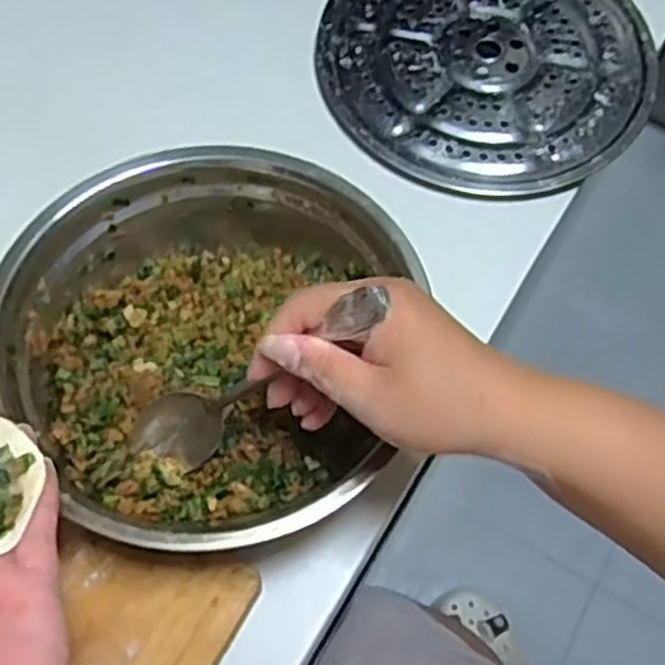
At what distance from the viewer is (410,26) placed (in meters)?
0.61

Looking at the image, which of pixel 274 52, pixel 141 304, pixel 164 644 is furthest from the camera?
pixel 274 52

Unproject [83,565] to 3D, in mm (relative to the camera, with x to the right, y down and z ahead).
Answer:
(-127, 120, 420)

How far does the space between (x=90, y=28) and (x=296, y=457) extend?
40.5 centimetres

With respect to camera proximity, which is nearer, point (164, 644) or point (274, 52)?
point (164, 644)

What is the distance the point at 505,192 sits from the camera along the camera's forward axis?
0.55 metres

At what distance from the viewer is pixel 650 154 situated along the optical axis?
152.0 centimetres

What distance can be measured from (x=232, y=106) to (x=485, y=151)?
0.19m

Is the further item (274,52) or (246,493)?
(274,52)

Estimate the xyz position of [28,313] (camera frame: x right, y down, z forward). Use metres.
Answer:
(-0.161, -0.010, 0.439)

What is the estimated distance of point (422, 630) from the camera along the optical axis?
72.1cm

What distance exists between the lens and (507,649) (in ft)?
3.56

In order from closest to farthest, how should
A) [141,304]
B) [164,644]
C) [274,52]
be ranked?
[164,644] → [141,304] → [274,52]

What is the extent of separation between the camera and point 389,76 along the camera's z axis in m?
0.60

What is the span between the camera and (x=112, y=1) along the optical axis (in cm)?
64.5

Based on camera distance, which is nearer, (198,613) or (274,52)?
(198,613)

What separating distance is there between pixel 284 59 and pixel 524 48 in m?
0.18

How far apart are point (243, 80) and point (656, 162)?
1.15 meters

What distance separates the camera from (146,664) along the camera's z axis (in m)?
0.40

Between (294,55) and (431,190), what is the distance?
0.16 metres

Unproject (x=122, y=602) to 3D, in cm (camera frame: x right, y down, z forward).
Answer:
(-10.4, 13.6, 40.9)

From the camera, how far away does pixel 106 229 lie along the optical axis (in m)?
0.47

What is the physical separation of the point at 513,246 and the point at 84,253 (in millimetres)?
276
